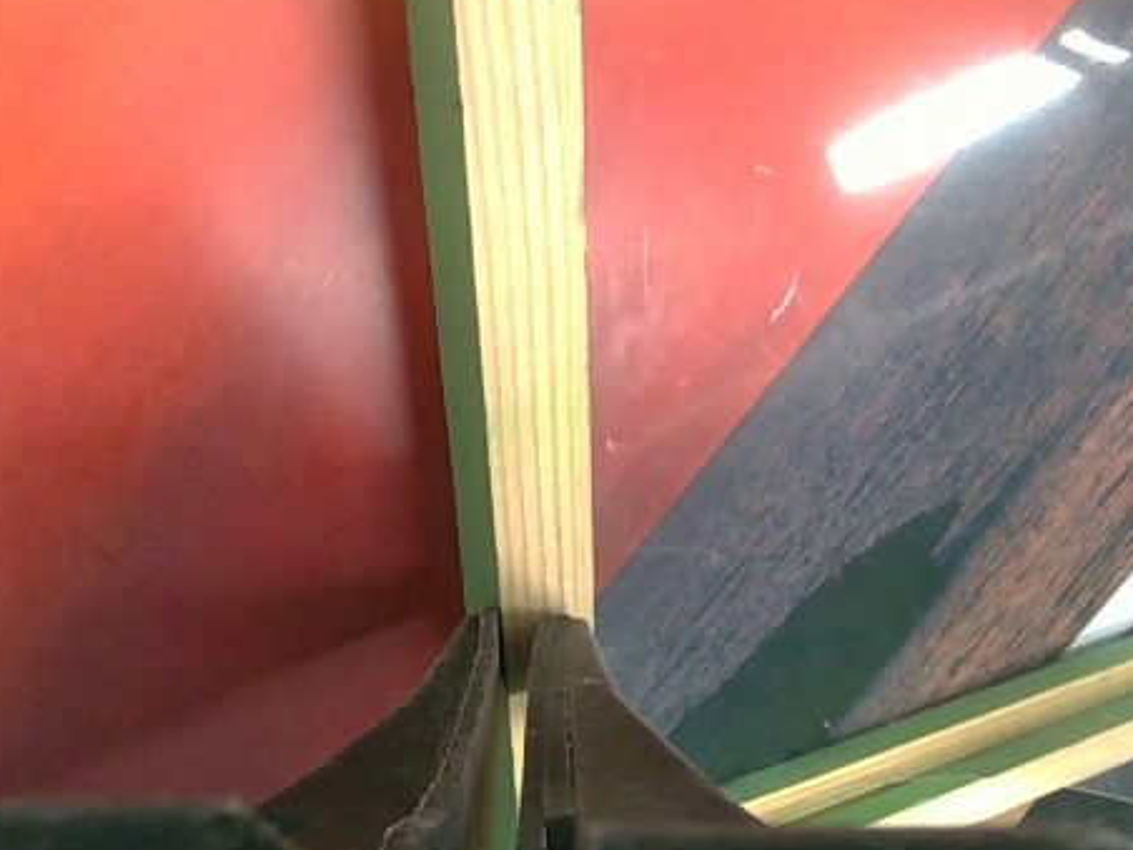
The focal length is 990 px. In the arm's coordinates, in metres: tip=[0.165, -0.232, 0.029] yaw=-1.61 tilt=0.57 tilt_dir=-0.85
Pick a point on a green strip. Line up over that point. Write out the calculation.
Green strip: pixel (1111, 655)
Going straight down, the gripper lands at: (486, 585)
Error right in the image ≈ 0.167 m
Error up in the image ≈ -0.066 m
Image right, in the arm's axes = (cos(yaw), sin(yaw)) = (cos(-1.61), sin(-1.61)) = (-0.039, -0.999)
Image up, in the arm's axes = (-sin(yaw), cos(yaw)) = (0.999, -0.039)
Move = error right × image right + error up × image up = 0.167 × (-0.039, -0.999) + (-0.066) × (0.999, -0.039) = (-0.072, -0.164) m
Target = tip + move = (0.165, -0.232) + (-0.072, -0.164) = (0.093, -0.396) m
Distance to move = √((-0.072)² + (-0.164)²) = 0.179 m
Lined up to begin with (within 0.02 m)? 0.179 ≥ 0.02, so no
